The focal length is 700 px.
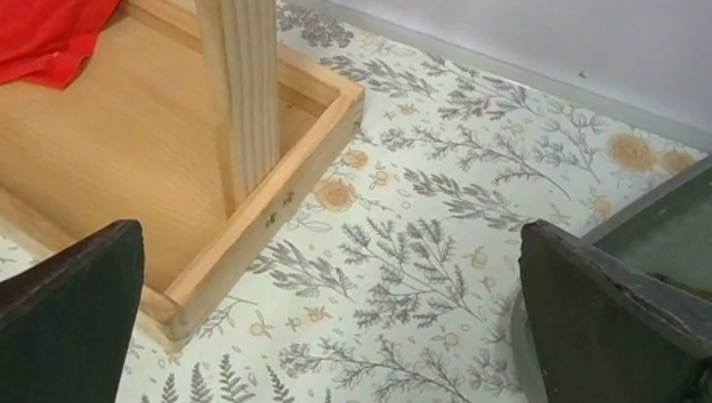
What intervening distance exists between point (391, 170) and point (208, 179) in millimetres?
146

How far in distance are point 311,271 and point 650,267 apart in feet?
0.836

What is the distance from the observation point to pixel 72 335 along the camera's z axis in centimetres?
10.9

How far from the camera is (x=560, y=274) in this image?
0.125 meters

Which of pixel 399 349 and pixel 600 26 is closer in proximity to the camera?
pixel 399 349

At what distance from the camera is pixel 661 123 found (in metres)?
0.621

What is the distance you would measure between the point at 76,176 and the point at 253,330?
187 mm

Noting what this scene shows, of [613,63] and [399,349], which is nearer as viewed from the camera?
[399,349]

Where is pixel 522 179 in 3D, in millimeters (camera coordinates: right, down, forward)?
(135, -18, 571)

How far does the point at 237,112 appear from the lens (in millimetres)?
398

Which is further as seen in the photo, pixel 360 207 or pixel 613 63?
pixel 613 63

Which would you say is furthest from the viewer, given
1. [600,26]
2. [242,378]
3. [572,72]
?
[572,72]

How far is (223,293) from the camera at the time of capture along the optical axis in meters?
0.487

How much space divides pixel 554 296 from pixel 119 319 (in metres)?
0.081

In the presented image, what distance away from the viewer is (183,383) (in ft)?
1.514

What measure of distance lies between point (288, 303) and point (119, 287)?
371mm

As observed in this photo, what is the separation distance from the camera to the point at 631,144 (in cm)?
60.2

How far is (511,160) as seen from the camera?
0.581 metres

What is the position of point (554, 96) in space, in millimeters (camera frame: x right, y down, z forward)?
(179, -95, 626)

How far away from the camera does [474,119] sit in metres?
0.601

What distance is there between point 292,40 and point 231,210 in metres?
0.214

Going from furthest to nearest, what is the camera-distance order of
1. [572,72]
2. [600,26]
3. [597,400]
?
[572,72] → [600,26] → [597,400]

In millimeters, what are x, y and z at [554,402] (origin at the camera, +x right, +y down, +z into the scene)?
(36, 36, 130)
